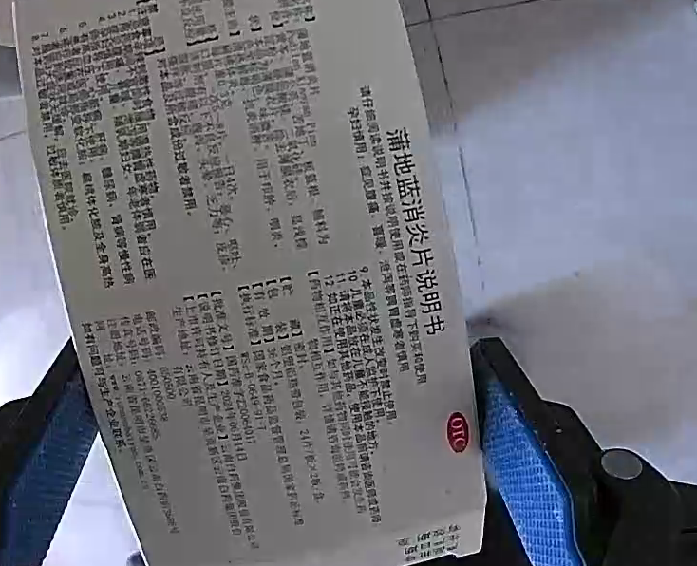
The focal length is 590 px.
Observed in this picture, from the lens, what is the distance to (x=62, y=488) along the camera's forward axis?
0.087 metres

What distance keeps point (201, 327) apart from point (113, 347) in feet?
0.055

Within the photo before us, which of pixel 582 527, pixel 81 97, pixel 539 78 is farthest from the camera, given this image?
pixel 539 78

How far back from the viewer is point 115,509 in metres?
0.822

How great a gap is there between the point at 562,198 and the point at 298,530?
53.7 cm

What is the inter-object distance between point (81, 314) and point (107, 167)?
27 millimetres

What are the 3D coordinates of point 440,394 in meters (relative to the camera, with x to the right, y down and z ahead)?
(0.017, 0.021, 0.107)

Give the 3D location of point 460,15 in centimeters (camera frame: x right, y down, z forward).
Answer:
(11.7, -26.2, 53.9)

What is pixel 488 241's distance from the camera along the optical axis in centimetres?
60.4

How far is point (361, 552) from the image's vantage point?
11.4 cm

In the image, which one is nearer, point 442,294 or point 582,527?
point 582,527

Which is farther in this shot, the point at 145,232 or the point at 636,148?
the point at 636,148

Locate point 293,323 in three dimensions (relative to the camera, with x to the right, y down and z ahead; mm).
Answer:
(-9, 7, 101)

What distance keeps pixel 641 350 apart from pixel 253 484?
613 mm

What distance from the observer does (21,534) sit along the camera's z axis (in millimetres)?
68

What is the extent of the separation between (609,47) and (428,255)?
0.540 m

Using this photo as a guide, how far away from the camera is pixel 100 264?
0.316ft

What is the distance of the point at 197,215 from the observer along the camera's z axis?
0.315ft

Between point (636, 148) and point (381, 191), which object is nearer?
point (381, 191)

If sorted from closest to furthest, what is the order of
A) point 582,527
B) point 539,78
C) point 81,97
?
point 582,527 < point 81,97 < point 539,78

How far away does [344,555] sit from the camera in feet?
0.372

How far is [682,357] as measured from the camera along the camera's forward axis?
60.3 centimetres

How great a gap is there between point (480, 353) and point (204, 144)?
63 mm
